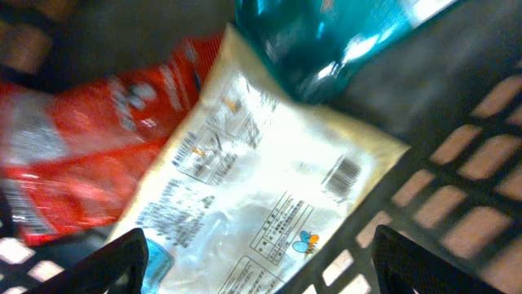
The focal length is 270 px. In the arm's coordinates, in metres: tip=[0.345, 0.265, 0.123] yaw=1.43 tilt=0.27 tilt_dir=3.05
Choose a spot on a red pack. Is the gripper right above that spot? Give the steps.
Red pack: pixel (84, 135)
Spot straight below the gripper: (261, 186)
Error right in the picture: about -0.098 m
Error up in the picture: about 0.030 m
Picture right, in the arm's axes = (cos(yaw), sin(yaw)) = (cos(1.43), sin(1.43)) = (0.140, 0.990)
Picture up, in the arm's axes = (-sin(yaw), cos(yaw)) = (-0.990, 0.140)
Move = error right * picture right + error up * picture up = -0.098 * (0.140, 0.990) + 0.030 * (-0.990, 0.140) = (-0.043, -0.093) m
Goal = tip + move = (0.345, 0.265) + (-0.043, -0.093) = (0.302, 0.172) m
Distance to move = sqrt((-0.043)^2 + (-0.093)^2) = 0.102 m
Lined up (within 0.02 m)? 0.102 >= 0.02, so no
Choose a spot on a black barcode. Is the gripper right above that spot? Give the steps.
Black barcode: pixel (341, 178)
Spot straight below the gripper: (261, 186)
Error right in the picture: about 0.047 m
Error up in the picture: about 0.006 m
Picture right, in the arm's axes = (cos(yaw), sin(yaw)) = (cos(1.43), sin(1.43)) = (0.140, 0.990)
Picture up, in the arm's axes = (-sin(yaw), cos(yaw)) = (-0.990, 0.140)
Move = error right * picture right + error up * picture up = 0.047 * (0.140, 0.990) + 0.006 * (-0.990, 0.140) = (0.001, 0.047) m
Goal = tip + move = (0.345, 0.265) + (0.001, 0.047) = (0.346, 0.312) m
Distance to move = sqrt(0.001^2 + 0.047^2) = 0.047 m
Lined up (within 0.02 m)? 0.047 >= 0.02, so no
